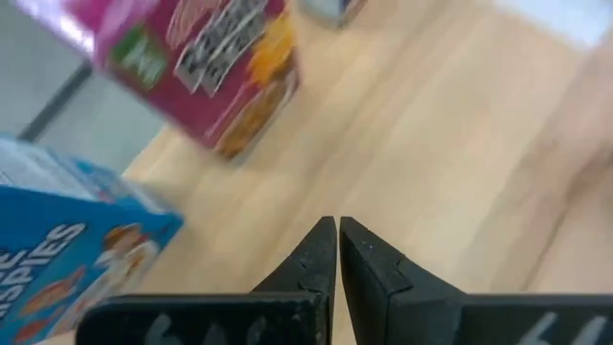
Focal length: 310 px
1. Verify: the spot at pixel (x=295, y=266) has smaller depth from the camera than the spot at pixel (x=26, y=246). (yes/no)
Yes
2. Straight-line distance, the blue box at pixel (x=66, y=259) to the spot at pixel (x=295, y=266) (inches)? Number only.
4.2
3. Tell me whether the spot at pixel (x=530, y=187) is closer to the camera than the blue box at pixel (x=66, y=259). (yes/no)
No
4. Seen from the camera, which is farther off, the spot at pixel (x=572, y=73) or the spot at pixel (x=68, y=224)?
spot at pixel (x=572, y=73)
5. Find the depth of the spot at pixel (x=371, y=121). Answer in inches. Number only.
7.9
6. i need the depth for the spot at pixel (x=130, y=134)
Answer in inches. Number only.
50.7
